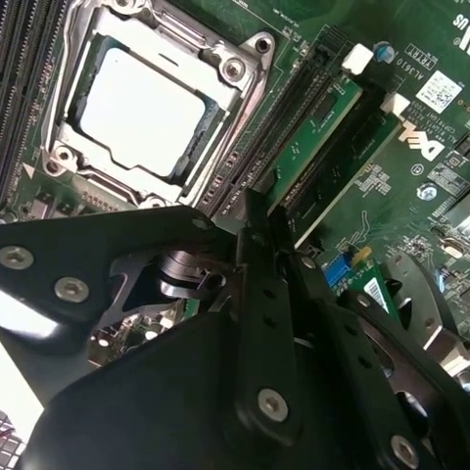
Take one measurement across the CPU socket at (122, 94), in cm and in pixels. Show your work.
True size ≈ 7.7 cm
Opposite edges: (58, 75), (240, 131)
Size in the image = √((240 - 58)² + (131 - 75)²) = 190 px
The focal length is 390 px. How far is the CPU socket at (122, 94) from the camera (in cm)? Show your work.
Distance = focal length × true size / size in the image = 390 × 7.7 / 190 = 15.8 cm
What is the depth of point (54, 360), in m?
0.072
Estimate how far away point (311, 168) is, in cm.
16.6
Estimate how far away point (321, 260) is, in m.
0.193
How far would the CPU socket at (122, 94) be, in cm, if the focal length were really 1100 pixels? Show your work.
Distance = focal length × true size / size in the image = 1100 × 7.7 / 190 = 44.6 cm
